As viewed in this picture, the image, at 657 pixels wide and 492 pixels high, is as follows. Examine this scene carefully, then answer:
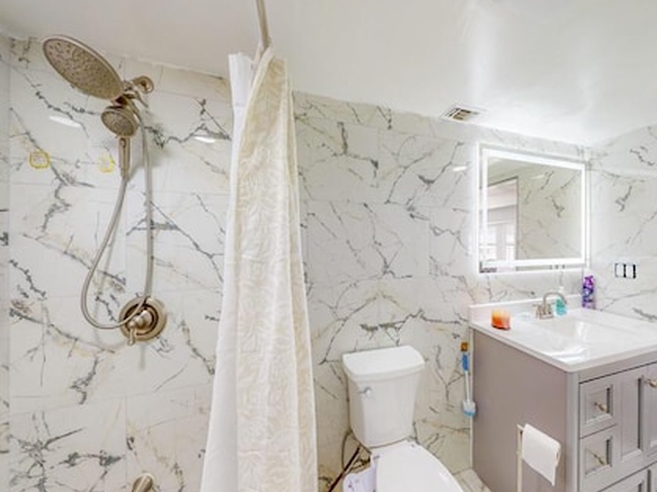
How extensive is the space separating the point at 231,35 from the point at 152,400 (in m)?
1.43

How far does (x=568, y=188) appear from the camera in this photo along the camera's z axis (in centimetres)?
189

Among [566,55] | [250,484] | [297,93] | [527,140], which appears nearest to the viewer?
[250,484]

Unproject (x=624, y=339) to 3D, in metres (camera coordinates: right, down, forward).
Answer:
(1.54, 0.48, 1.34)

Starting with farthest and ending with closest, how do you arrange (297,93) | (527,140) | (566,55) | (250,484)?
(527,140) > (297,93) > (566,55) > (250,484)

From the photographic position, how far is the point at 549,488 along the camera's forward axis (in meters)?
1.19

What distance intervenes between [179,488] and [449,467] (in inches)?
54.6

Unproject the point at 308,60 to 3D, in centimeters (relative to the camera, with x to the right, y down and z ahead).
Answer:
(-6, -75, 116)

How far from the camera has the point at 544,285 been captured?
1809 millimetres

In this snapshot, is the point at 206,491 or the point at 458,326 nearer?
the point at 206,491

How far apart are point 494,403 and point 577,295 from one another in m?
1.11

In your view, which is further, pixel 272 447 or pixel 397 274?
pixel 397 274

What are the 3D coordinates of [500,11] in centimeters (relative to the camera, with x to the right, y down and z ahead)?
(56, -74, 85)

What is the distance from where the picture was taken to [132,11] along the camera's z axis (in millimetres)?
986

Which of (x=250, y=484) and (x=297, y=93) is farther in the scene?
(x=297, y=93)

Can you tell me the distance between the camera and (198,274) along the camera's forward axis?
1.27 meters

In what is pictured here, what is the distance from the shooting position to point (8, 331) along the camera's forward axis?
113 centimetres

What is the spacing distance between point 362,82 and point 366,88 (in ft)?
0.19

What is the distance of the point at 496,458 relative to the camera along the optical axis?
4.79 ft

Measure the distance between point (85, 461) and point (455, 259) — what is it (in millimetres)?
1875

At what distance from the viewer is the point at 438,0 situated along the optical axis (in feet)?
2.73

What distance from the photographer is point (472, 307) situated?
1.63 meters

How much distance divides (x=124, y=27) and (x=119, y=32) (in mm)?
39
